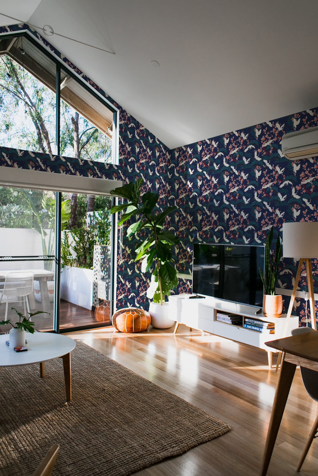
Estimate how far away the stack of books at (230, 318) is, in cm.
418.0
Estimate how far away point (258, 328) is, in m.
3.83
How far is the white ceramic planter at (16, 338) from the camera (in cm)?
291.8
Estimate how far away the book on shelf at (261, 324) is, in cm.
384.2
